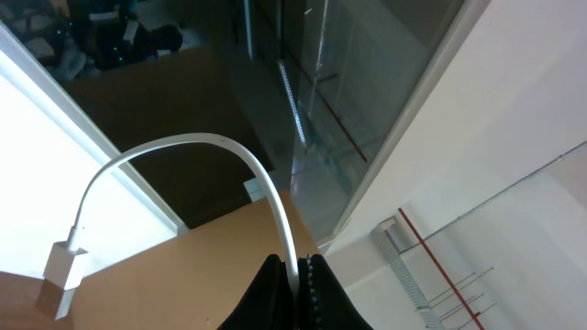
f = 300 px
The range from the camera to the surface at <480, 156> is 206.1cm.
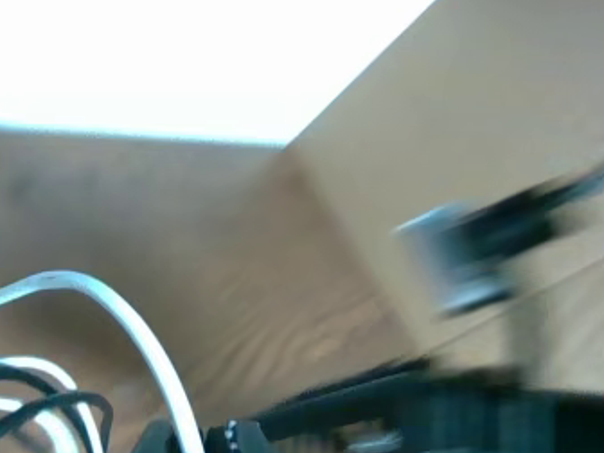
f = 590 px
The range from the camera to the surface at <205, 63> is 69.6cm.
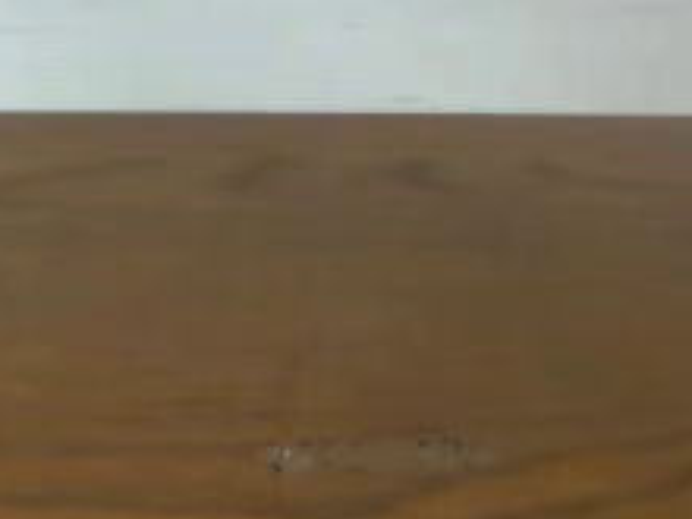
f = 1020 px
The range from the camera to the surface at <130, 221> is 49.6cm.
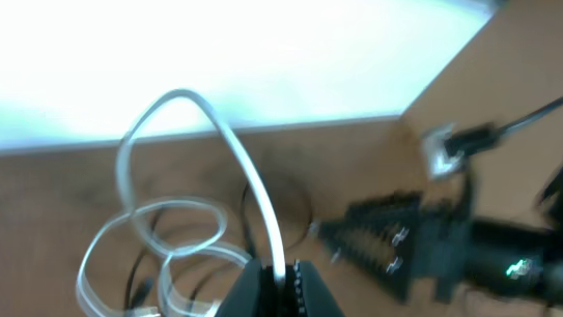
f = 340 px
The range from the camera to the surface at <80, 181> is 51.1cm.
